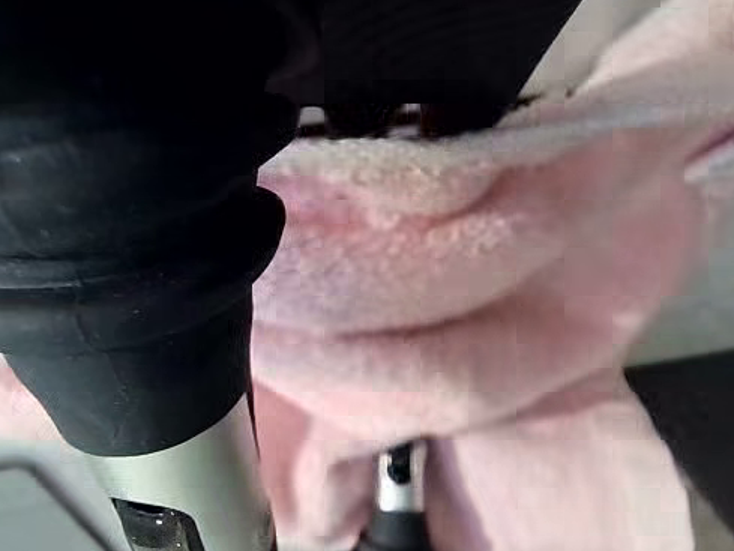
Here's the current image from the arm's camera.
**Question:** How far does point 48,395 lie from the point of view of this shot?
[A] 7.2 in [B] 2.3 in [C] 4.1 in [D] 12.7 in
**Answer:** B

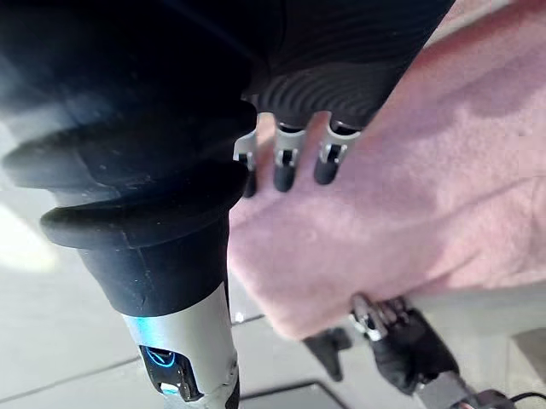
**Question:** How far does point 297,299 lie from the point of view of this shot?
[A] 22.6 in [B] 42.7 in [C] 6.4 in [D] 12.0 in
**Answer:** D

